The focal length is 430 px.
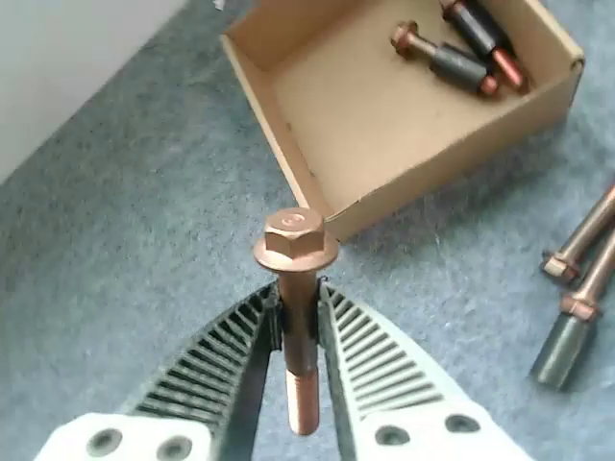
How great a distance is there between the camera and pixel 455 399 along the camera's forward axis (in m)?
0.084

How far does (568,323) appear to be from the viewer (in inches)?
8.24

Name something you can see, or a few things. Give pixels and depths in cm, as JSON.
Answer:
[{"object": "cardboard box", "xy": [289, 144], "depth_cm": 28.2}, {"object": "copper bolt", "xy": [295, 289], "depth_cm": 11.6}]

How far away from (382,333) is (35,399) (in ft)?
1.203

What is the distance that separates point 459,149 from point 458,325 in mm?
96

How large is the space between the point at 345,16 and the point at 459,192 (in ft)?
0.500

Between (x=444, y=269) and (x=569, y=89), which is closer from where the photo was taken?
(x=569, y=89)

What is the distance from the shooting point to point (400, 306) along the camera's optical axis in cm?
25.5

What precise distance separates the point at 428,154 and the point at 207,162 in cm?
16.9

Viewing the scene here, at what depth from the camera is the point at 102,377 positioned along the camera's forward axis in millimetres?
333

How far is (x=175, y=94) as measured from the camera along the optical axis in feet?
1.206

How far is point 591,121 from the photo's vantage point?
23.5 cm

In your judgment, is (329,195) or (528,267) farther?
(329,195)

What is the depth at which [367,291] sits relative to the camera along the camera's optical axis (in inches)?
10.43

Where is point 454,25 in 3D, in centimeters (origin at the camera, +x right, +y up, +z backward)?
(8.8, 12.4, -26.2)

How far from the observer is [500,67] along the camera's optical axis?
0.817 feet

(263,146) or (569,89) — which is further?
(263,146)

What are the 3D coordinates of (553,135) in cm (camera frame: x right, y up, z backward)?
(13.6, 5.3, -24.1)
